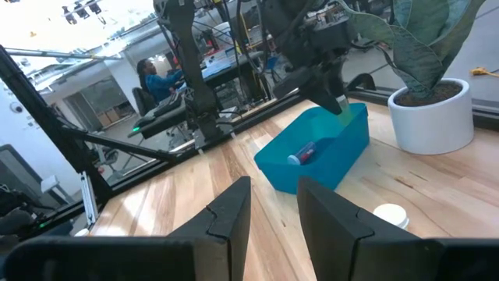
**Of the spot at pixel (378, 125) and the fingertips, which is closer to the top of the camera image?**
The spot at pixel (378, 125) is closer to the top edge than the fingertips.

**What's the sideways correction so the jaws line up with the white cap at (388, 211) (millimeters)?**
Maybe 113 mm to the right.

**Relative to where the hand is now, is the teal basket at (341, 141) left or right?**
It's right for the teal basket at (341, 141).

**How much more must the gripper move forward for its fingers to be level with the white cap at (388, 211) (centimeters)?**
Close to 9.4 cm.

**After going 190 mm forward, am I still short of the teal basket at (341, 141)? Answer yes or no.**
yes

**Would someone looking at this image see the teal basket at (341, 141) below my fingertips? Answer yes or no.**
No.

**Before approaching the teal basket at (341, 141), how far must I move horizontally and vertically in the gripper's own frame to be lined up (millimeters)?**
It's 121 mm to the right and 72 mm down.

